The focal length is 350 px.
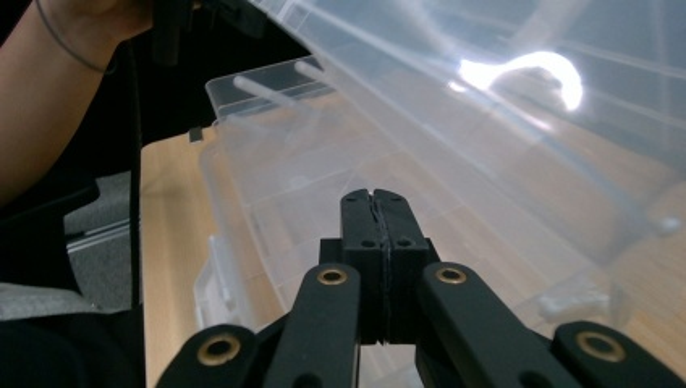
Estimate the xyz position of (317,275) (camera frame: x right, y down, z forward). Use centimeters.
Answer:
(-0.5, 1.7, 7.2)

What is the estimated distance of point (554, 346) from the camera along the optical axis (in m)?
0.057

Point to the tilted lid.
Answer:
(500, 122)

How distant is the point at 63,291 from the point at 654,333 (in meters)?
0.571

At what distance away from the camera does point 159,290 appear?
0.348 meters

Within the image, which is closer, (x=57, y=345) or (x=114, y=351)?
(x=57, y=345)

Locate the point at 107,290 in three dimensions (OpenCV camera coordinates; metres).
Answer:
(-0.772, 0.317, 1.148)

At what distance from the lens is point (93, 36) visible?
12.95 inches

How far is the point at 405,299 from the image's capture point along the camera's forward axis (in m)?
0.080

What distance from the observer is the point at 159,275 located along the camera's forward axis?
362 mm

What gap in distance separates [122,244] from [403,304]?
1.483 meters

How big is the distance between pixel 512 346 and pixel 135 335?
42.0 cm

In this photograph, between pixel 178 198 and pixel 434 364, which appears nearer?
pixel 434 364

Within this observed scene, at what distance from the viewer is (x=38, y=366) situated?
0.276m

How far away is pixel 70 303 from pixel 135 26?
304 mm

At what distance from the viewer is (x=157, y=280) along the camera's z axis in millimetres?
358

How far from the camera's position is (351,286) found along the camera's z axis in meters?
0.068

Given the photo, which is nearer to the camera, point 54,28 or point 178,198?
point 54,28
